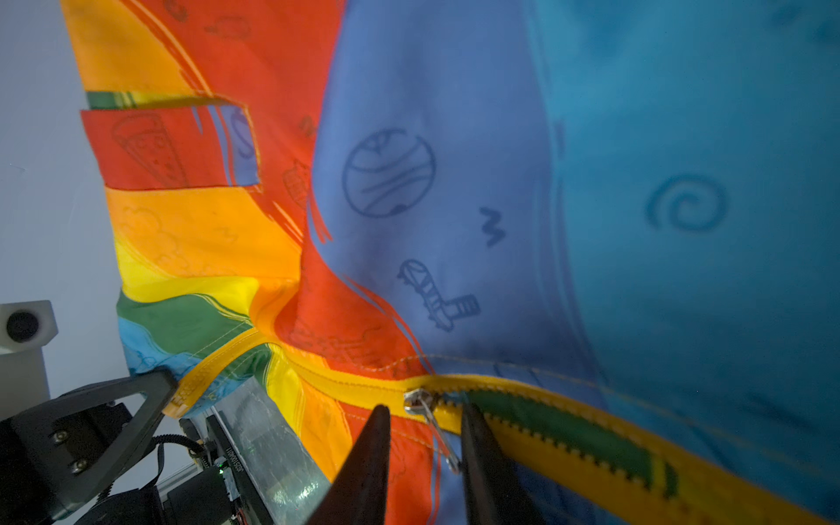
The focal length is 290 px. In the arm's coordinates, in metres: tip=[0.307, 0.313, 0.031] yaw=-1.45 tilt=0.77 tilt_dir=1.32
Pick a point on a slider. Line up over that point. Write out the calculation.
Slider: at (421, 399)
Going straight down, the gripper lands at: (428, 413)
Gap right in the picture ≈ -0.004 m
Gap up in the picture ≈ 0.003 m
Picture right, in the arm's axes = (cos(yaw), sin(yaw)) = (cos(-1.45), sin(-1.45)) = (0.121, -0.993)
Picture up, in the arm's axes = (-sin(yaw), cos(yaw)) = (0.993, 0.121)
Move = gap right × picture right + gap up × picture up = -0.004 × (0.121, -0.993) + 0.003 × (0.993, 0.121) = (0.002, 0.004) m
New position = tip + move = (0.307, 0.313) + (0.002, 0.004) = (0.309, 0.317) m
Length of the move = √(0.002² + 0.004²) = 0.004 m
Lined up already (within 0.02 m)? 0.004 < 0.02, so yes
